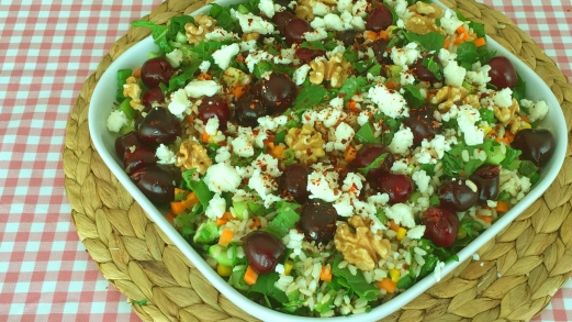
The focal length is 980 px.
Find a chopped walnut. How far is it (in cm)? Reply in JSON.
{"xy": [361, 243], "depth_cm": 49.7}
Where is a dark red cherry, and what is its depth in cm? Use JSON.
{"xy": [264, 251], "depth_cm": 48.9}
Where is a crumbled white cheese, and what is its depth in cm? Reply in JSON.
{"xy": [389, 101], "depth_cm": 55.6}
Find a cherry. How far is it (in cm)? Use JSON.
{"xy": [157, 181], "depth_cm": 52.1}
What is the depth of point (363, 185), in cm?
53.4
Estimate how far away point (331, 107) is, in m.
0.56
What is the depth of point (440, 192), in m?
0.53
